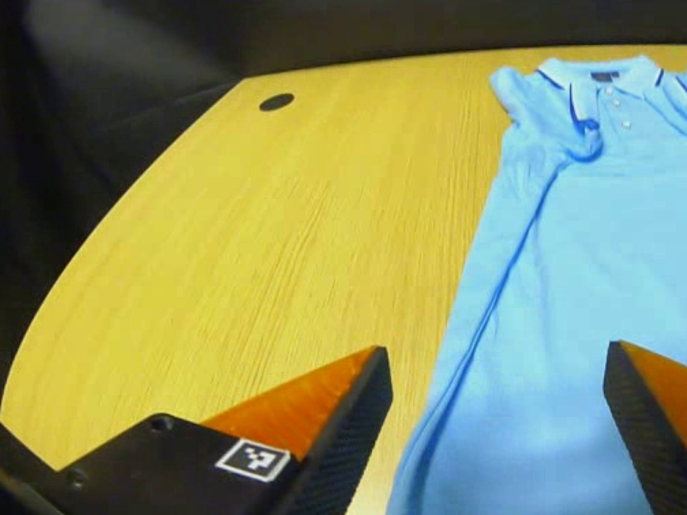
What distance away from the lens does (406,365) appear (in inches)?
10.03

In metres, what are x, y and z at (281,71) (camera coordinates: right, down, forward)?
(-0.128, -0.349, 0.693)

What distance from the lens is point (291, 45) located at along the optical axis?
640mm

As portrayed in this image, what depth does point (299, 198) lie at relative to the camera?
16.11 inches

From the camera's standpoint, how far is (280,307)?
12.58 inches

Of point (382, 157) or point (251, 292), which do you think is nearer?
point (251, 292)

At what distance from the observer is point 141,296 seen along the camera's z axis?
1.233 feet

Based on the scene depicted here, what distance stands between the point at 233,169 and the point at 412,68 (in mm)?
310

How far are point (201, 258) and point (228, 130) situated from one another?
27.7 cm

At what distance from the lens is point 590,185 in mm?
298

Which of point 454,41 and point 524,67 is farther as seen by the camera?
point 454,41

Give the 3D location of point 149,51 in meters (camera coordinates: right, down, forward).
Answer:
(-0.393, -0.378, 0.663)

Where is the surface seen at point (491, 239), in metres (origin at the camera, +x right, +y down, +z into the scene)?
(0.102, -0.013, 0.289)

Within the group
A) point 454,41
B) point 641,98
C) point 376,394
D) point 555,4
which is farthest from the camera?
point 454,41

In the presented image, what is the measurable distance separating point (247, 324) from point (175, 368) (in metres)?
0.073

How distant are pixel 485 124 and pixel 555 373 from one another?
0.308 meters

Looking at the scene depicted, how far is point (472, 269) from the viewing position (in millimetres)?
278

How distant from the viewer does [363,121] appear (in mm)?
485

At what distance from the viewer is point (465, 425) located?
0.707 ft

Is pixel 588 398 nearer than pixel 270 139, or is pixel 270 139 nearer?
pixel 588 398

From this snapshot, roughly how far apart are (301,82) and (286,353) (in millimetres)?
515

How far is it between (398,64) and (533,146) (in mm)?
352

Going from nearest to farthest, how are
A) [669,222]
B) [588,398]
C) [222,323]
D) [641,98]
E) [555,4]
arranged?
[588,398]
[669,222]
[222,323]
[641,98]
[555,4]
